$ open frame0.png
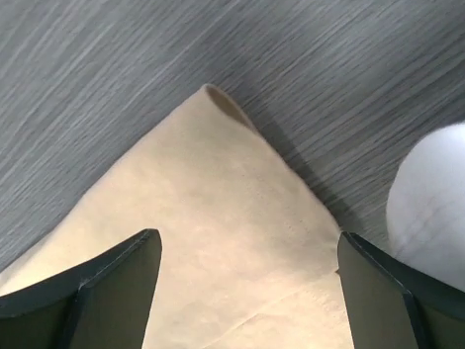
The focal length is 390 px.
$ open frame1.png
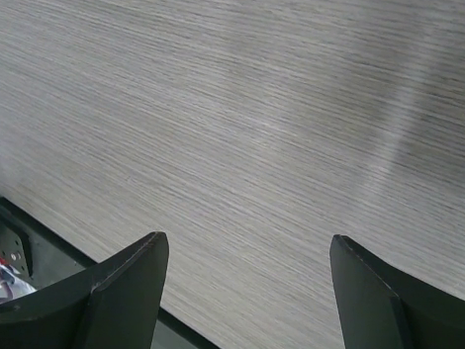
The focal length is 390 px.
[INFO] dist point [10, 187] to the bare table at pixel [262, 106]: 343 millimetres.
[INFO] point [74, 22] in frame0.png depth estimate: 198 millimetres.
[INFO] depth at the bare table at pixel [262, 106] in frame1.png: 204 millimetres.
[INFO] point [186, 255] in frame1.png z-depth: 289 millimetres.
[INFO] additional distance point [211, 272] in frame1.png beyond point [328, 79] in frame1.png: 101 millimetres.
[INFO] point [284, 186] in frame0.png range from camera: 198 millimetres.
